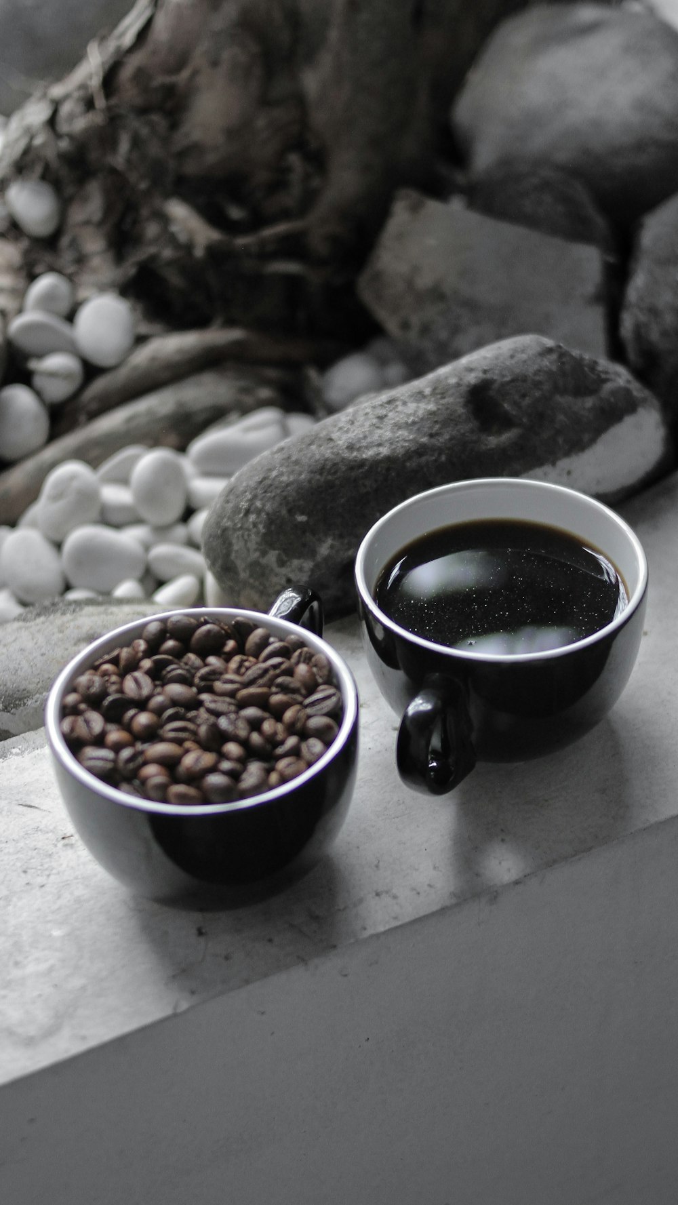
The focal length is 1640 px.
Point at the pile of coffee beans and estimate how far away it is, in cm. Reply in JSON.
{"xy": [203, 711], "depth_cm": 45.5}
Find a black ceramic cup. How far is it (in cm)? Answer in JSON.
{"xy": [495, 682], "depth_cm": 46.0}
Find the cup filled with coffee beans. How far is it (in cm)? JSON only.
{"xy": [209, 750], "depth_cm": 44.5}
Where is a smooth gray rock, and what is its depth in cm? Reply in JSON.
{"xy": [479, 283], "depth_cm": 85.1}
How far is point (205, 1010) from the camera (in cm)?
45.0
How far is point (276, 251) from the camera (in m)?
0.908
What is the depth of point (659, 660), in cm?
55.6
